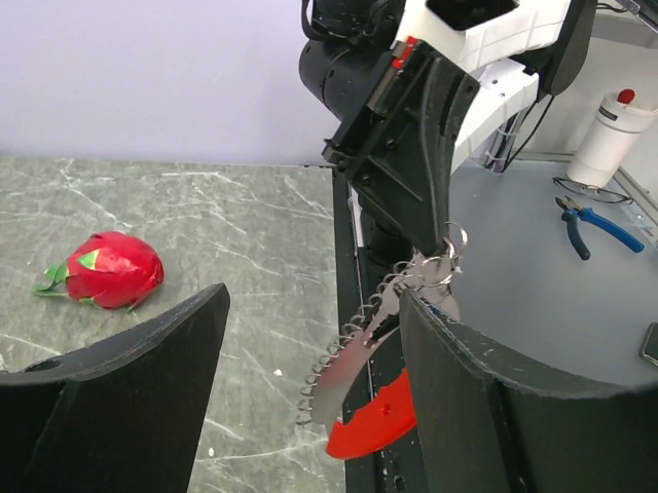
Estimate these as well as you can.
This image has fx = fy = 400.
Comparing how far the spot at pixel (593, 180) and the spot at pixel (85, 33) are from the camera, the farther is the spot at pixel (593, 180).
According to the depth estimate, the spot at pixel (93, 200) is 662 mm from the camera.
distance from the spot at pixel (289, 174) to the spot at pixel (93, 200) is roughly 335 mm
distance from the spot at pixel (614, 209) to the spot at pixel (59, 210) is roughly 968 mm
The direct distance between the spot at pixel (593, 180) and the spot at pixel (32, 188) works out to 1009 mm.
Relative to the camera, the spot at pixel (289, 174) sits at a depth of 751 mm.
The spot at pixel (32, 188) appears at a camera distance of 676 mm.
